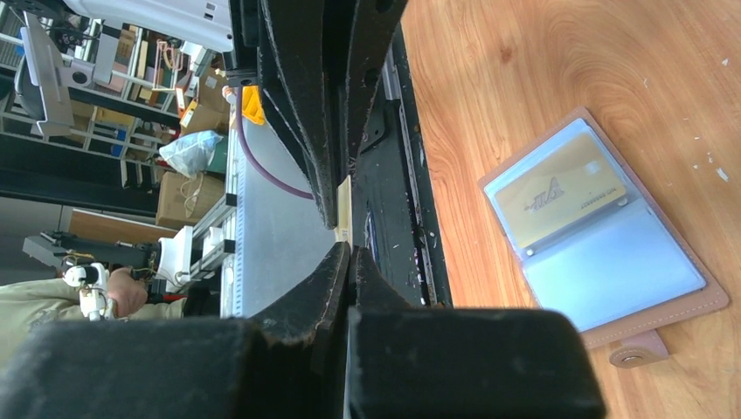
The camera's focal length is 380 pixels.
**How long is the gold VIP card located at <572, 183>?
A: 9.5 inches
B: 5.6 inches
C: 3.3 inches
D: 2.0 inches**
C

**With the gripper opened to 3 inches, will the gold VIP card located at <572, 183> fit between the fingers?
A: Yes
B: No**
A

